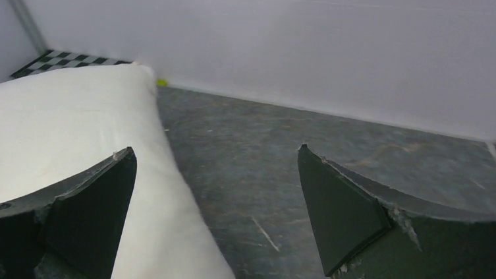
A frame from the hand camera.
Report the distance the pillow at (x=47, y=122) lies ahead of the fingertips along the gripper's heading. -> 0.155 m
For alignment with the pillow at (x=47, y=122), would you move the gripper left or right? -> Left
